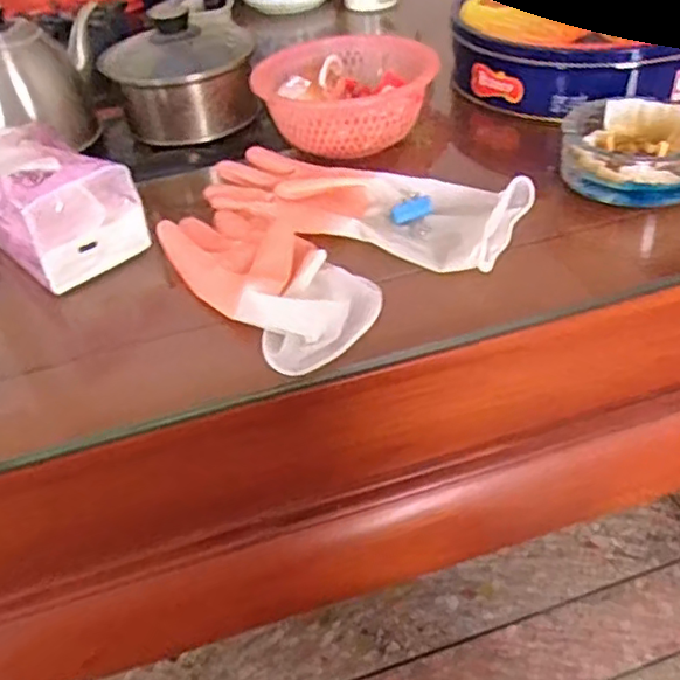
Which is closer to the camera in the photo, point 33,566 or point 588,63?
point 33,566

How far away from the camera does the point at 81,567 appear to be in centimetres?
54.9

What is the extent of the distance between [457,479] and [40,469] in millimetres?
335

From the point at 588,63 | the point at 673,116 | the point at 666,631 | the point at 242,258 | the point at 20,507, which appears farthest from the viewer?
the point at 666,631

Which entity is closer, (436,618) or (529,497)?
(529,497)

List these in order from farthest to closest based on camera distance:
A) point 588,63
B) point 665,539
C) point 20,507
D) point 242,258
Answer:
point 665,539
point 588,63
point 242,258
point 20,507

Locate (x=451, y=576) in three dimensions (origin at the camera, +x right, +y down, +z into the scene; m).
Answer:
(0.160, 0.340, 1.014)

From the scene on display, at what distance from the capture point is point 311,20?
1.122 m

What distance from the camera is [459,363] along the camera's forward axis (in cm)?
53.0

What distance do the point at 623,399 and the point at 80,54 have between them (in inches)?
25.95

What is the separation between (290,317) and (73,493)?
0.649 feet

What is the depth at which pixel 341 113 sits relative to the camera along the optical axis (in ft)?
2.128

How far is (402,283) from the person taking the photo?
1.812 feet

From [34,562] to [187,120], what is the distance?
47.2 cm

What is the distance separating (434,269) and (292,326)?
0.133 meters

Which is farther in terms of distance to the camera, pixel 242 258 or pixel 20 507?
pixel 242 258

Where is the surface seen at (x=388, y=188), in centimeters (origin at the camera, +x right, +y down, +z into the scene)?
(4.2, -13.3, 61.9)

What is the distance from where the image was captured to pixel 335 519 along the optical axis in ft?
1.979

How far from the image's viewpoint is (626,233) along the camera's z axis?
62.6 cm

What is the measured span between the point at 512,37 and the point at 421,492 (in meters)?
0.494

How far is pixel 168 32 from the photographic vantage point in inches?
29.33

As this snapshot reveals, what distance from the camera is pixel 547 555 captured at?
1040 mm

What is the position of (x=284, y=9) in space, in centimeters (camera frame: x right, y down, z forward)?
(-8.5, -50.7, 108.5)
